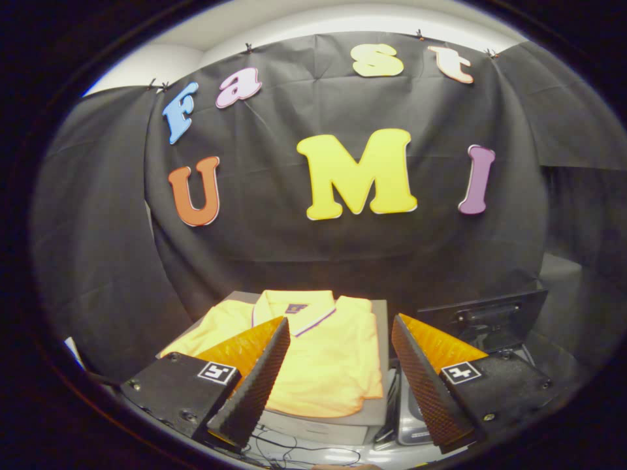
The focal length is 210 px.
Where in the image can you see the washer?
[414, 418]

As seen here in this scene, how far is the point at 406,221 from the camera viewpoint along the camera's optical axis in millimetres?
662

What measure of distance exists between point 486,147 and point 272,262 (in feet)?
3.169

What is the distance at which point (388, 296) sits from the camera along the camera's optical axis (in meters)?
0.760

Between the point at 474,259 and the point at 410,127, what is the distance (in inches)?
24.48

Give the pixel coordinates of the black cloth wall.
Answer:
[104, 262]

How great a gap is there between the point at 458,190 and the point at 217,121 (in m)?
0.987

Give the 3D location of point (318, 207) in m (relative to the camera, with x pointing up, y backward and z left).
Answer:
(0.103, -0.697, -0.015)

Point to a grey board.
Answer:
(377, 404)

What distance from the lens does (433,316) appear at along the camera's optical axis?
1.052 ft

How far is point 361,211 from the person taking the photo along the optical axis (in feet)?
2.226

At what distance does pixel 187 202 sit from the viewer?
2.669ft

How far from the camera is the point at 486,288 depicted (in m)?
0.639

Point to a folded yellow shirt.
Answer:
[326, 359]

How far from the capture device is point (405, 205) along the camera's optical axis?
634 mm

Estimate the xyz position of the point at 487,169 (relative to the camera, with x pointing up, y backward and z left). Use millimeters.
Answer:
(282, -524, -611)

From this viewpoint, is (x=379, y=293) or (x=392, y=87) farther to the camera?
(x=379, y=293)

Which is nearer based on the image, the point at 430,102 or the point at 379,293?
the point at 430,102

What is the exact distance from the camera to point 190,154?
2.443 feet

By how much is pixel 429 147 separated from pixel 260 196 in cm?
61.6
